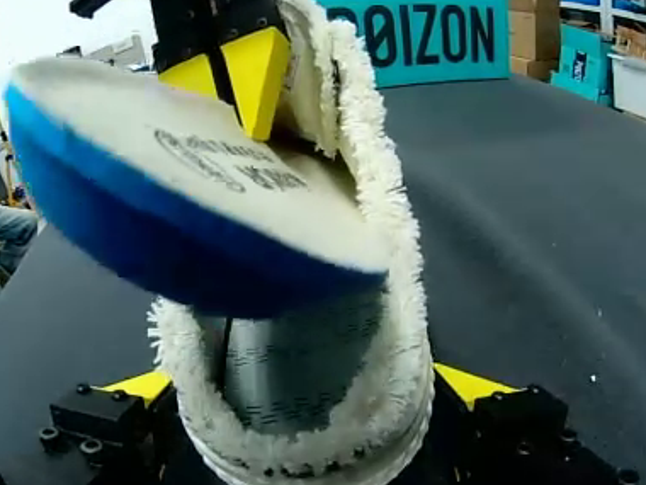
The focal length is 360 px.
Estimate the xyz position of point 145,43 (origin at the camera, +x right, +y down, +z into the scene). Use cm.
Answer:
(-159.1, -180.5, 258.3)

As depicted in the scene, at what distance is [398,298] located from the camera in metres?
0.081

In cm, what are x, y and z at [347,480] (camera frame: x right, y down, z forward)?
(0.6, 5.0, 6.3)

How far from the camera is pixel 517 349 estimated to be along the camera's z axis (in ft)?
0.381

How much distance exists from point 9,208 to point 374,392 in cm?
209.6

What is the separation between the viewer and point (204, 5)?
10.7 cm

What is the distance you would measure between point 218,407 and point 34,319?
0.570 ft

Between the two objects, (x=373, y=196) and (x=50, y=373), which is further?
(x=50, y=373)

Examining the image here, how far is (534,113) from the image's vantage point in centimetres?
34.0

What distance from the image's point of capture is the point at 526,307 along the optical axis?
13.1cm

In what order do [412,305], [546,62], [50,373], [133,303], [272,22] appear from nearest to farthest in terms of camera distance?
[412,305] < [272,22] < [50,373] < [133,303] < [546,62]

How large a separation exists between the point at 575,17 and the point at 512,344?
3.147m

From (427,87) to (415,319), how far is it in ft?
1.509

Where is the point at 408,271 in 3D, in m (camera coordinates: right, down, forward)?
(0.021, 0.007, 0.085)

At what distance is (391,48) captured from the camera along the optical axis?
43.3 cm

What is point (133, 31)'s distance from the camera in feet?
8.144

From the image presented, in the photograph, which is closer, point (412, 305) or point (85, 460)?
point (85, 460)

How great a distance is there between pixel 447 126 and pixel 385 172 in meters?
0.258

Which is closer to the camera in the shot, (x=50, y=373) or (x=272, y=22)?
(x=272, y=22)

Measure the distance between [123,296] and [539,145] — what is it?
331mm

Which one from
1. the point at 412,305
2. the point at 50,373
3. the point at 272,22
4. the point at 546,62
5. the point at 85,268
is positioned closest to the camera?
the point at 412,305

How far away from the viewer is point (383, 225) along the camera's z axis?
91mm

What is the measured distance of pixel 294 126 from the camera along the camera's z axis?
12.9cm
